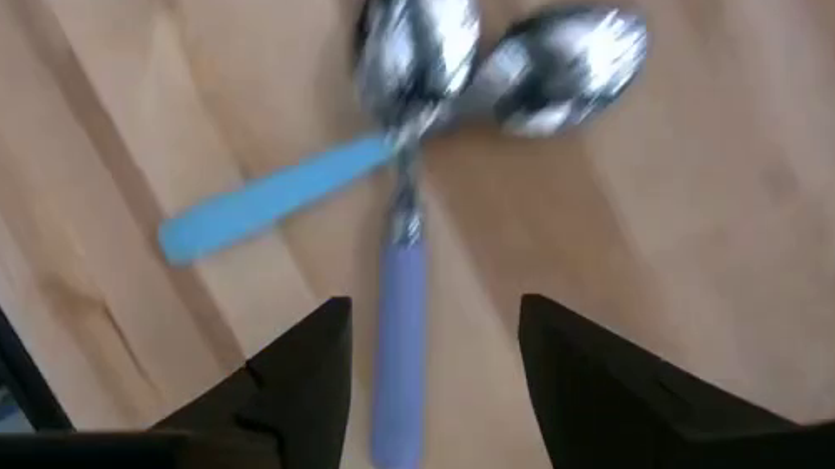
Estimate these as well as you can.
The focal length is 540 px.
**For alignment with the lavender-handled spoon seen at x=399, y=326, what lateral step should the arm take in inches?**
Left: 0.3 in.

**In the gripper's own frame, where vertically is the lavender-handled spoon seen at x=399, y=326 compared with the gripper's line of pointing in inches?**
Down: 1.3 in.

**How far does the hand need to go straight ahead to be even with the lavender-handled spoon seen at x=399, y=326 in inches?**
Roughly 2.0 in.

